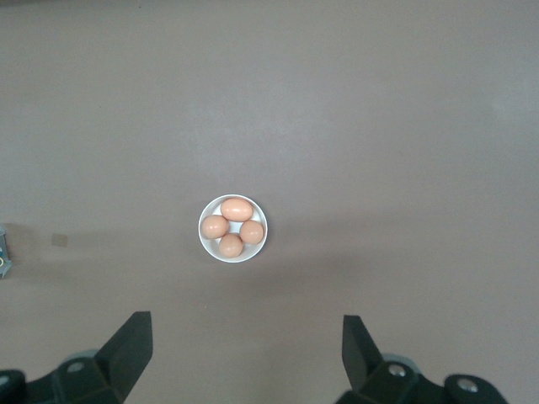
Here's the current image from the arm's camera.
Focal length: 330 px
What advance is still needed to bring the fingertips level with the orange-brown egg at (231, 246)?
A) 27 cm B) 19 cm C) 39 cm D) 57 cm
C
gripper pushed 20 cm where it points... still short of the white bowl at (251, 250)?
A) Yes B) No
A
Side offset from my fingertips to the orange-brown egg at (231, 246)?
A) right 6 cm B) left 6 cm
B
